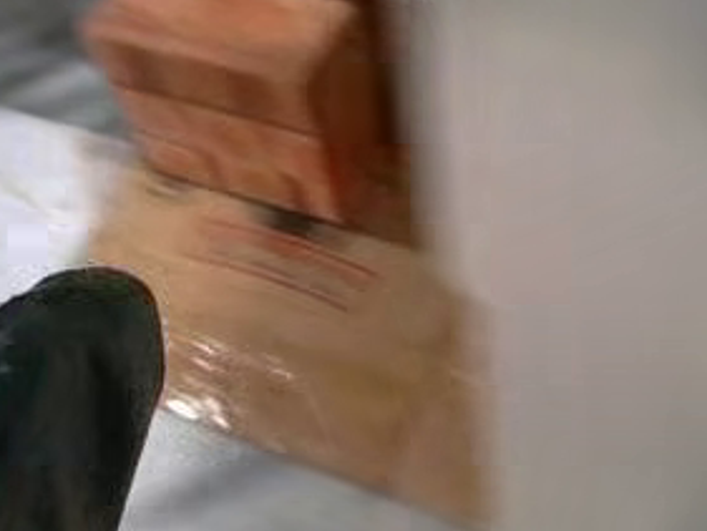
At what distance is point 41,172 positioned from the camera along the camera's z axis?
3.258 feet

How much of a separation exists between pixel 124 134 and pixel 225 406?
302 mm

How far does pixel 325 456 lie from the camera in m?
0.827

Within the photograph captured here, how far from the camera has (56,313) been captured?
8.2 cm

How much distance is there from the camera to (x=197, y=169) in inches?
36.60

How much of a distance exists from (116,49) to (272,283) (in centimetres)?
23.3

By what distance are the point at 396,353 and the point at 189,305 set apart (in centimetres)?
18.8

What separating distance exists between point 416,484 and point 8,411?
2.481 feet

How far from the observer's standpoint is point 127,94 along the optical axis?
2.856 feet

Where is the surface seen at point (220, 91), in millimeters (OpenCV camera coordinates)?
(-105, -138, 821)

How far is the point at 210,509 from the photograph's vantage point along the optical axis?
2.690ft

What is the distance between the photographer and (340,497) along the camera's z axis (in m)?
0.808

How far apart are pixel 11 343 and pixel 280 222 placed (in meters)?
0.852

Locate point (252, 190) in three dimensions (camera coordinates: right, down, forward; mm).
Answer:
(-89, -67, 922)

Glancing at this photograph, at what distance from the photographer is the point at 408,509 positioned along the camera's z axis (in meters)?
0.796

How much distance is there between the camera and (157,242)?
0.936 m

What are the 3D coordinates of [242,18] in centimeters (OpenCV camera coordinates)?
(-8.7, -19.4, 81.1)

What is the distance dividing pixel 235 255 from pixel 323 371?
0.138 m
